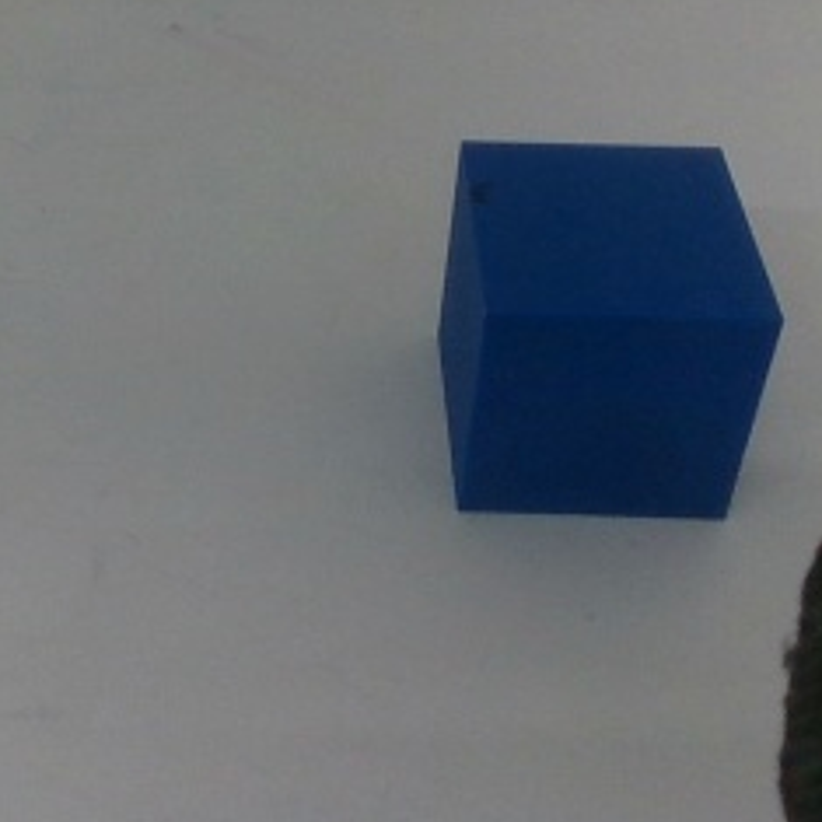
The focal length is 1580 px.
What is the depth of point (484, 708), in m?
0.274
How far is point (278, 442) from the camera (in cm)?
32.0
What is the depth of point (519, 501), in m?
0.305
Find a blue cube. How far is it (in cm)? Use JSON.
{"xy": [606, 295], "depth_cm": 27.5}
